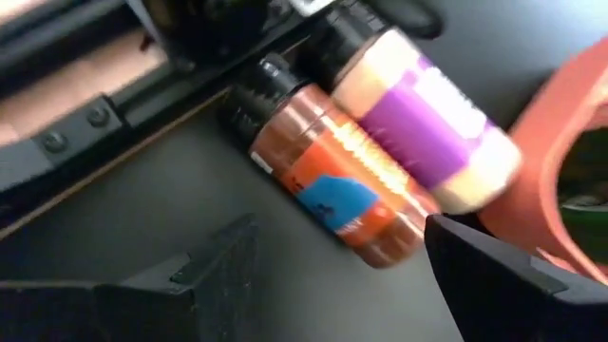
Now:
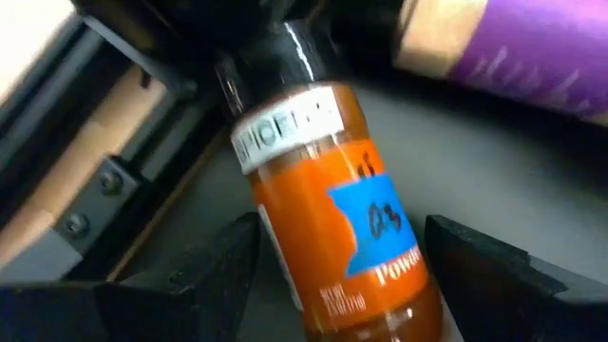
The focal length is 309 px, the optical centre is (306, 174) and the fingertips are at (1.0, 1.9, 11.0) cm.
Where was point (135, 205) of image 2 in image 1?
[114, 140]
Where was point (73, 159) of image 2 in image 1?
[54, 87]
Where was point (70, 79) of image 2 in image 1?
[76, 26]
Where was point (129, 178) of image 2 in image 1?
[116, 118]
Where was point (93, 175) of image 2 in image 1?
[84, 106]
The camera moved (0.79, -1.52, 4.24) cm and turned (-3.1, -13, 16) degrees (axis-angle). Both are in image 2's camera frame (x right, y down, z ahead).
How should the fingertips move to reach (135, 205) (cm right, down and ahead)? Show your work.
Same point in image 1: (114, 140)
Lens distortion: small
Corrected for the turn = (114, 140) rotated by (3.1, 13, -16) degrees = (196, 167)
Parallax in x = 196 - 135 = 61 px
Pixels from centre = 196 - 306 = -110 px
Depth = (focal length × move right - pixels from centre × move ahead) / parallax = (309 × 0.79 - (-110) × 4.24) / 61 = (244.11 - (-466.4)) / 61 = 710.51 / 61 = 11.6 cm
Right of the camera = (x - centre x) × depth / focal length = (135 - 306) × 11.6 / 309 = -6.4 cm
Down from the camera = (y - centre y) × depth / focal length = (205 - 174) × 11.6 / 309 = 1.2 cm
From the fingertips = (right, down, depth) - fingertips = (-6.4, 1.2, 11.6) - (1.0, 1.9, 11.0) = (-7.4, -0.7, 0.6) cm
Would closing now pinch that exact spot? no
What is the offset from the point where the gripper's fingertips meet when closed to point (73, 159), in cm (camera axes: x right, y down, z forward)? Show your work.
Same point in image 1: (54, 87)
Lens distortion: small
Corrected for the turn = (54, 87) rotated by (3.1, 13, -16) degrees = (138, 137)
Parallax in x = 138 - 73 = 65 px
Pixels from centre = 138 - 306 = -168 px
Depth = (focal length × move right - pixels from centre × move ahead) / parallax = (309 × 0.79 - (-168) × 4.24) / 65 = (244.11 - (-712.32)) / 65 = 956.43 / 65 = 14.7 cm
Right of the camera ≈ -11.3 cm
Down from the camera ≈ -0.7 cm
From the fingertips = (right, down, depth) - fingertips = (-11.3, -0.7, 14.7) - (1.0, 1.9, 11.0) = (-12.3, -2.6, 3.7) cm
Would closing now pinch that exact spot? no
